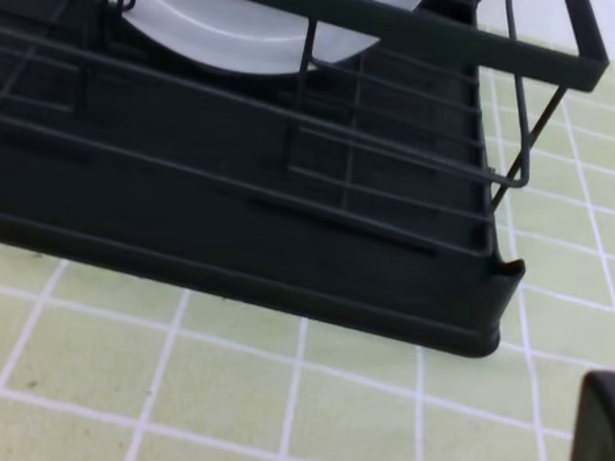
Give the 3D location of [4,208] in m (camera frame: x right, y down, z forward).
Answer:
(-0.118, -0.008, 0.313)

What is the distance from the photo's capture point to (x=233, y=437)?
27.5cm

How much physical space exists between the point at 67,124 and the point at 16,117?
21mm

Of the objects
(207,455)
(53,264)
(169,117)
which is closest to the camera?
(207,455)

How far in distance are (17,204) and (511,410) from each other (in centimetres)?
21.0

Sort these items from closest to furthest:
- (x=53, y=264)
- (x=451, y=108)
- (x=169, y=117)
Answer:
(x=53, y=264) → (x=169, y=117) → (x=451, y=108)

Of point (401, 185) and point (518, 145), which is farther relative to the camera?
point (518, 145)

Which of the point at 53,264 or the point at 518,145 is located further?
the point at 518,145

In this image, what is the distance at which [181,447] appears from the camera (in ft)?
0.877

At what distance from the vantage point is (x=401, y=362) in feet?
1.048

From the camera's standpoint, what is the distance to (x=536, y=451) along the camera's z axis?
0.307 meters

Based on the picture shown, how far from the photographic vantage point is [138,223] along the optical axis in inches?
12.77

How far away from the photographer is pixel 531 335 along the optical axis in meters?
0.353

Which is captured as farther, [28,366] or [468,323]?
[468,323]

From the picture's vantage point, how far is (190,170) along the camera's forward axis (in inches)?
13.35

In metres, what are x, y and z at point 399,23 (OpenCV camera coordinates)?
(0.030, -0.069, 0.265)

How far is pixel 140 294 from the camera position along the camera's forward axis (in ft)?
1.021

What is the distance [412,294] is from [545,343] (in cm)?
6.6

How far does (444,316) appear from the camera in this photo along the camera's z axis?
32.9cm

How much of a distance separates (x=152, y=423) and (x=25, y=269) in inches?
3.26

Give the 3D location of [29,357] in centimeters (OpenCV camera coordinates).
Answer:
(-9.6, 4.4, 27.9)

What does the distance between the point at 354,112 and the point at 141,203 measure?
0.139 m
